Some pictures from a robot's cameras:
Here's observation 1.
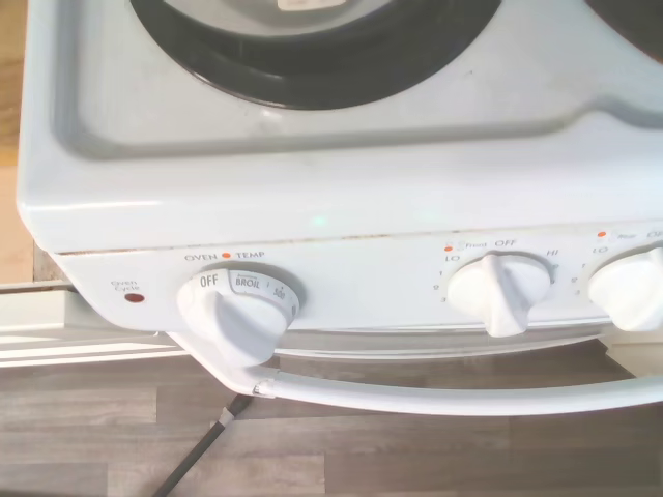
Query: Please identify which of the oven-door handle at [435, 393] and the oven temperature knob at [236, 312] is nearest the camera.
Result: oven temperature knob
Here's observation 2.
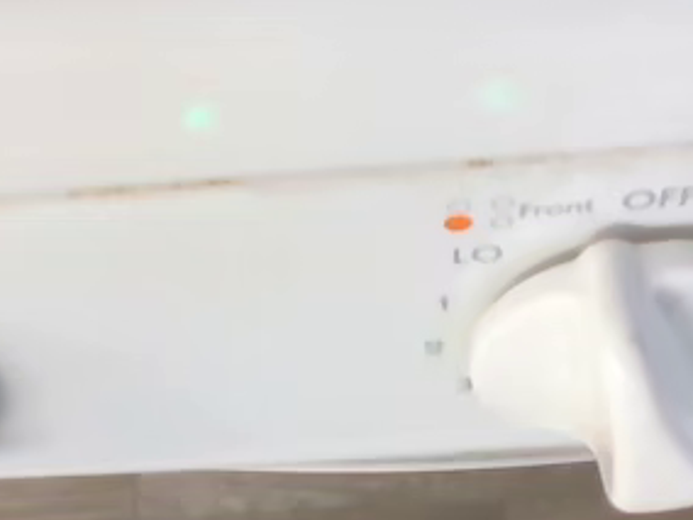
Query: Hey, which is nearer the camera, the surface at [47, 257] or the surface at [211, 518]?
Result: surface at [47, 257]
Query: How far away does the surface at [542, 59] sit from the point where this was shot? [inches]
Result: 6.7
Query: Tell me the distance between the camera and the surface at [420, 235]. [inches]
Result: 7.7
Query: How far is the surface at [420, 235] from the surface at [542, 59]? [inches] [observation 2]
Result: 1.4
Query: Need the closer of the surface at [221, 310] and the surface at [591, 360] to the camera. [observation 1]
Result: surface at [221, 310]
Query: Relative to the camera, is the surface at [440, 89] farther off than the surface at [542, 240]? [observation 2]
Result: No
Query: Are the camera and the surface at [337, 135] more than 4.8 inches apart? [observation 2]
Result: Yes
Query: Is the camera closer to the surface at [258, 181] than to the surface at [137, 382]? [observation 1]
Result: Yes
